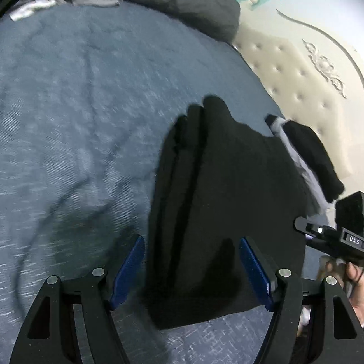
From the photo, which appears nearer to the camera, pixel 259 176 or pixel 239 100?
pixel 259 176

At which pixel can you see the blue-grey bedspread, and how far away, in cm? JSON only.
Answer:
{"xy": [65, 140], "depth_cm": 12.7}

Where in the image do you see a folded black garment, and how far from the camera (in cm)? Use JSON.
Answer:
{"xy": [219, 196], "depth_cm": 13.8}

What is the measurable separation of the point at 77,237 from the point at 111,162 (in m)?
0.07

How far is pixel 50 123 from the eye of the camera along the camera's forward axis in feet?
0.40

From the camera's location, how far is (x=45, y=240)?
9.4 centimetres

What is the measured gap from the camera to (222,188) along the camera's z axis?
0.468 feet

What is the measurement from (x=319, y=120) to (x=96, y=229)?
90.9 cm

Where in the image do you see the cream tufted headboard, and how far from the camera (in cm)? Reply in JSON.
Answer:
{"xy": [288, 70], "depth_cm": 62.2}

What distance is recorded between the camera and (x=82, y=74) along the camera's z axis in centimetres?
15.9

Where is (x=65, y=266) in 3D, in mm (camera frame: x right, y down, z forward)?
(-89, 61, 97)

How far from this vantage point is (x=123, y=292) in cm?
6.7

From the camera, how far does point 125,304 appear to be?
11.0 centimetres

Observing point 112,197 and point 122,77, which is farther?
point 122,77

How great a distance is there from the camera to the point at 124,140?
0.17 m

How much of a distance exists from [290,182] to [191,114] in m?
0.15

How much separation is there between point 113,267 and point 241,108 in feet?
1.60

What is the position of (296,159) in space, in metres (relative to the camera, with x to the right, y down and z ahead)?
(0.357, -0.076, 0.454)

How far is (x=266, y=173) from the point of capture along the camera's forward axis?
0.598 ft

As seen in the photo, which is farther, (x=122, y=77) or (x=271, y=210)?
(x=122, y=77)
